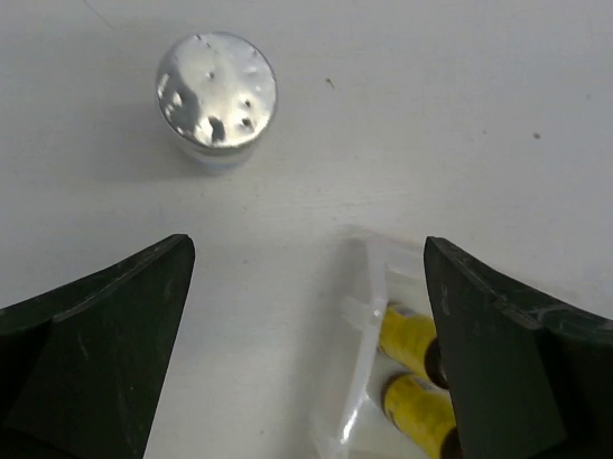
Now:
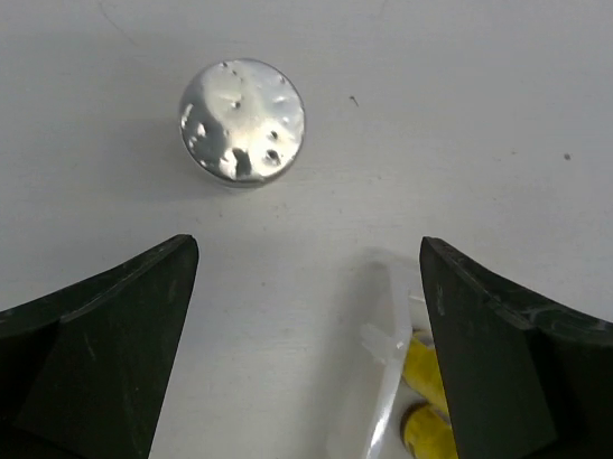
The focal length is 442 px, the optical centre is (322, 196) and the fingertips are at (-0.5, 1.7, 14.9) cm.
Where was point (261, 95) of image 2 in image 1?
[234, 66]
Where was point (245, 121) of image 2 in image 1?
[220, 91]
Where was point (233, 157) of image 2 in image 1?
[209, 124]
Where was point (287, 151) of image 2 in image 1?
[260, 119]
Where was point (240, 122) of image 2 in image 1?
[215, 91]
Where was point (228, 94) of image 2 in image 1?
[202, 65]
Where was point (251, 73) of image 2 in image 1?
[224, 46]
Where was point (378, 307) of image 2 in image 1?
[357, 281]
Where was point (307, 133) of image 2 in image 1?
[280, 104]
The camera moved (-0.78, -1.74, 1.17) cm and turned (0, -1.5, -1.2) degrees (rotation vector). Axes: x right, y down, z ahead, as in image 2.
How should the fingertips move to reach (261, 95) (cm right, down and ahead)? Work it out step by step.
In image 1: (234, 66)
Lens distortion: small
Corrected for the turn = (234, 66) rotated by (0, 1.5, 1.2) degrees = (249, 65)
Disparity in y = 65 − 95 = -30 px
Pixels from centre = 65 − 196 = -131 px
Depth = (focal length × move down − pixels from centre × move ahead) ÷ disparity = (442 × (-1.74) − (-131) × 1.17) ÷ (-30) = (-769.08 − (-153.27)) ÷ (-30) = -615.81 ÷ (-30) = 20.5 cm
Right of the camera = (x − centre x) × depth ÷ focal length = (261 − 322) × 20.5 ÷ 442 = -2.8 cm
Down from the camera = (y − centre y) × depth ÷ focal length = (95 − 196) × 20.5 ÷ 442 = -4.7 cm
From the fingertips = (right, down, depth) − fingertips = (-2.8, -4.7, 20.5) − (-0.5, 1.7, 14.9) = (-2.3, -6.4, 5.6) cm
Would the fingertips close on that exact spot? no
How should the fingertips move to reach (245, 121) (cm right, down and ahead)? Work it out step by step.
In image 1: (220, 91)
Lens distortion: small
Corrected for the turn = (220, 91) rotated by (0, 1.5, 1.2) degrees = (234, 90)
Disparity in y = 90 − 121 = -31 px
Pixels from centre = 90 − 196 = -106 px
Depth = (focal length × move down − pixels from centre × move ahead) ÷ disparity = (442 × (-1.74) − (-106) × 1.17) ÷ (-31) = (-769.08 − (-124.02)) ÷ (-31) = -645.06 ÷ (-31) = 20.8 cm
Right of the camera = (x − centre x) × depth ÷ focal length = (245 − 322) × 20.8 ÷ 442 = -3.6 cm
Down from the camera = (y − centre y) × depth ÷ focal length = (121 − 196) × 20.8 ÷ 442 = -3.5 cm
From the fingertips = (right, down, depth) − fingertips = (-3.6, -3.5, 20.8) − (-0.5, 1.7, 14.9) = (-3.1, -5.2, 5.9) cm
Would the fingertips close on that exact spot? no
